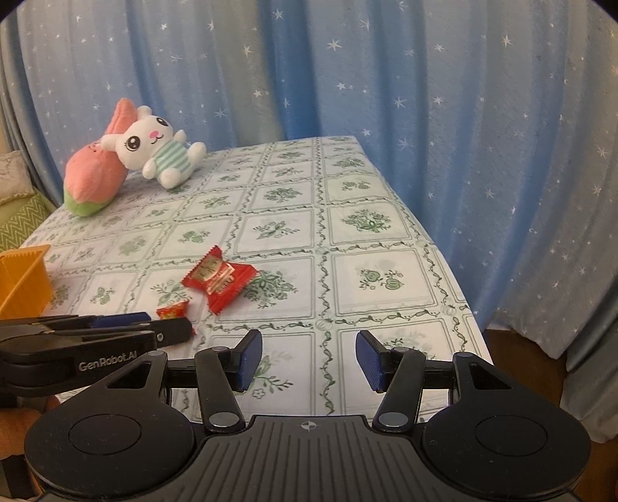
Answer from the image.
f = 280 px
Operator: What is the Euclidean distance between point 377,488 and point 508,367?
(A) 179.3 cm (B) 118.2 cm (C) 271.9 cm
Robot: B
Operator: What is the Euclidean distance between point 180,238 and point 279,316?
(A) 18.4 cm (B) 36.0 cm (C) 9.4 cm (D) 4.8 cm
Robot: A
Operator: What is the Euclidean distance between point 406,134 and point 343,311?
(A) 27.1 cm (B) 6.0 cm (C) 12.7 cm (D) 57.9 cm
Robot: D
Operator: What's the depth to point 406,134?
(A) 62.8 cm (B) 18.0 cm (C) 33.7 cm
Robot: A
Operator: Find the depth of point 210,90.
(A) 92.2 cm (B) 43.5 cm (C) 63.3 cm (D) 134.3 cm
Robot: C
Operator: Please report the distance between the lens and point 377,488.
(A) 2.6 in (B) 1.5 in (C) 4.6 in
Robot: B
